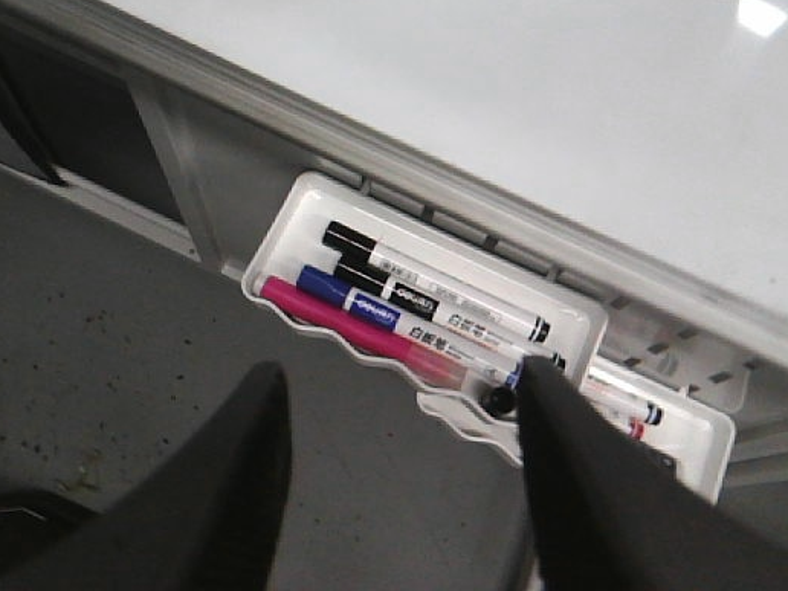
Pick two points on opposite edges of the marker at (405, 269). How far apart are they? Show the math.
Physical span ≈ 14.3 cm
Edge pixels: (324, 232), (546, 335)
Span in the image = √((546 - 324)² + (335 - 232)²) = 245 px
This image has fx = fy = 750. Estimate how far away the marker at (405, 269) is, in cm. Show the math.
Depth = focal length · physical span / span in the image = 750 · 14.3 / 245 = 43.8 cm
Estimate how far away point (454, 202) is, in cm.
29.4
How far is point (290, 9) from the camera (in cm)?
28.6
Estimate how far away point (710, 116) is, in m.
0.26
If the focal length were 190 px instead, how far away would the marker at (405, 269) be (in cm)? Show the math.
Depth = focal length · physical span / span in the image = 190 · 14.3 / 245 = 11.1 cm
